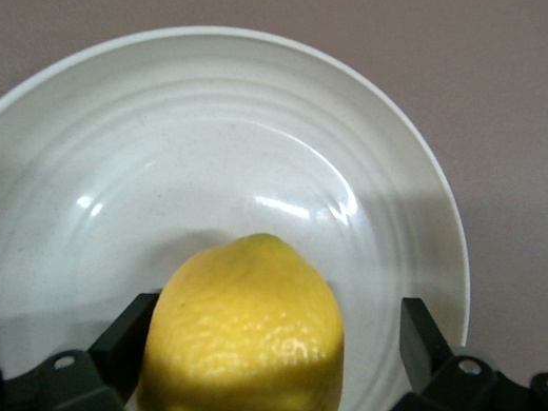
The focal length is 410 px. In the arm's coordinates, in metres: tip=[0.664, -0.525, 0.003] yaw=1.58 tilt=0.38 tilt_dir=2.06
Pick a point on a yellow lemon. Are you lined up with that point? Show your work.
Yellow lemon: at (241, 326)
Going straight down, the gripper lands at: (281, 317)
Offset right in the image ~ -0.025 m
Offset up in the image ~ 0.014 m (measured in the arm's xy plane; from this camera angle, the point appears below the landing spot)
Image right, in the arm's axes = (cos(yaw), sin(yaw)) = (cos(1.58), sin(1.58)) = (-0.009, 1.000)
Image up, in the arm's axes = (-sin(yaw), cos(yaw)) = (-1.000, -0.009)
Move = offset right * image right + offset up * image up = -0.025 * (-0.009, 1.000) + 0.014 * (-1.000, -0.009) = (-0.014, -0.025) m
New position = tip + move = (0.664, -0.525) + (-0.014, -0.025) = (0.650, -0.550) m
Length of the move = sqrt((-0.014)**2 + (-0.025)**2) = 0.029 m
Lined up (within 0.02 m)? 0.029 >= 0.02, so no
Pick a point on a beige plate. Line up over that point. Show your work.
Beige plate: at (209, 136)
Going straight down, the gripper lands at: (281, 317)
Offset right in the image ~ -0.028 m
Offset up in the image ~ 0.072 m
Image right, in the arm's axes = (cos(yaw), sin(yaw)) = (cos(1.58), sin(1.58)) = (-0.009, 1.000)
Image up, in the arm's axes = (-sin(yaw), cos(yaw)) = (-1.000, -0.009)
Move = offset right * image right + offset up * image up = -0.028 * (-0.009, 1.000) + 0.072 * (-1.000, -0.009) = (-0.072, -0.029) m
New position = tip + move = (0.664, -0.525) + (-0.072, -0.029) = (0.592, -0.554) m
Length of the move = sqrt((-0.072)**2 + (-0.029)**2) = 0.078 m
Lined up to begin with (within 0.02 m)? 0.078 >= 0.02, so no
